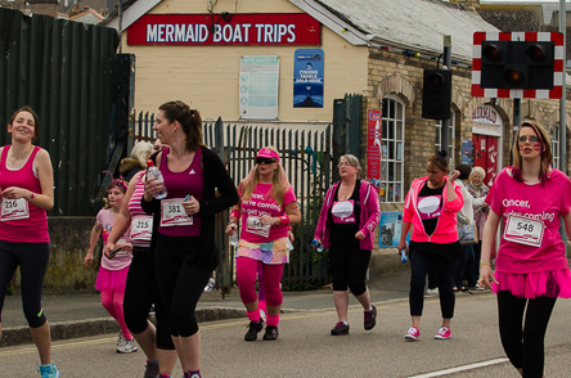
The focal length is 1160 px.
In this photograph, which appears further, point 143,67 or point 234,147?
point 143,67

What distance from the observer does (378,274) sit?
19.8 metres

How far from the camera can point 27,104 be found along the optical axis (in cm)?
1472

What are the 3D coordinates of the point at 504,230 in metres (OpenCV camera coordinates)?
(1.35, 0.26, 7.19)

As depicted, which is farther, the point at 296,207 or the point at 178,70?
the point at 178,70

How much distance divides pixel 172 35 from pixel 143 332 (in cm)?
1583

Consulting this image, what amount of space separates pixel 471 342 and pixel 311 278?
6.22m

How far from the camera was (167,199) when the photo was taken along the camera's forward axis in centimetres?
739

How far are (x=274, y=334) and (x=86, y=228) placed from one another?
432 cm

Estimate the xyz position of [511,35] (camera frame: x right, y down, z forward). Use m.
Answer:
(3.15, -2.14, 16.21)

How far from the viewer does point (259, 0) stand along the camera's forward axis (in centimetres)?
2259

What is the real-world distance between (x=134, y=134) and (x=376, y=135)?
6.51m

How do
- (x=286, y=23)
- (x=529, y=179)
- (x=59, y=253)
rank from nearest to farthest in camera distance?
(x=529, y=179) < (x=59, y=253) < (x=286, y=23)

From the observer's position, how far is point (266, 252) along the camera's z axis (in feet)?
36.9

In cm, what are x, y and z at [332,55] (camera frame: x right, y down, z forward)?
(88, -251, 2191)

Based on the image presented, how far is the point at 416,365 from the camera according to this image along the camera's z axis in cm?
974

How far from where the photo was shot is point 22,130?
7.83 meters

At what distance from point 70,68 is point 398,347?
6.66 m

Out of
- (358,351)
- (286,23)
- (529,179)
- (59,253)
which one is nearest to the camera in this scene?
(529,179)

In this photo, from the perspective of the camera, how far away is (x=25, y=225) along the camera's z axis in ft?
25.6

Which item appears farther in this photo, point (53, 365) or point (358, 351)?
point (358, 351)

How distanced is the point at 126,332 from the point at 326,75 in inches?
497

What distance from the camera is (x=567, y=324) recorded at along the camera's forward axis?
13.4 m
